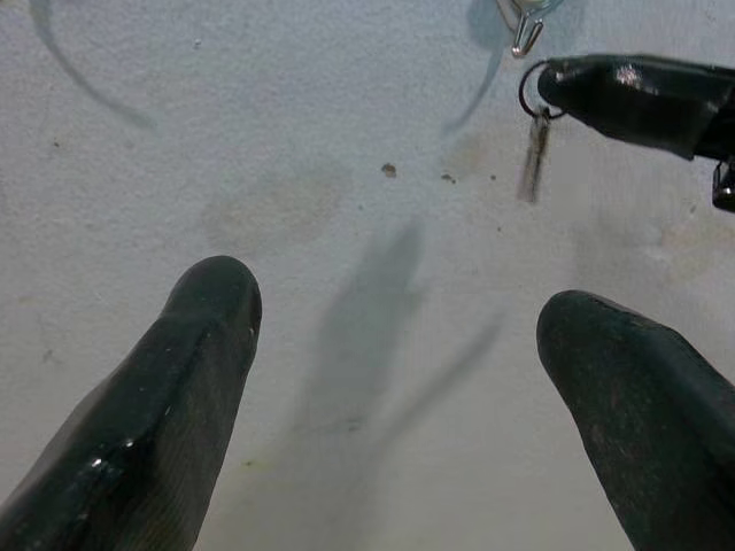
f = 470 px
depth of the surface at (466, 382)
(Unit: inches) around 13.8 in
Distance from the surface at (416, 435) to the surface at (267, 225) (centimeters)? around 21.1 cm
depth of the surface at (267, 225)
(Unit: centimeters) around 25.4 cm
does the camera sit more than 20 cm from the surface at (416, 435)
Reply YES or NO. YES
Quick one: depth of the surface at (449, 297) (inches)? around 12.1 in
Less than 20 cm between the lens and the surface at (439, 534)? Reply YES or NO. NO
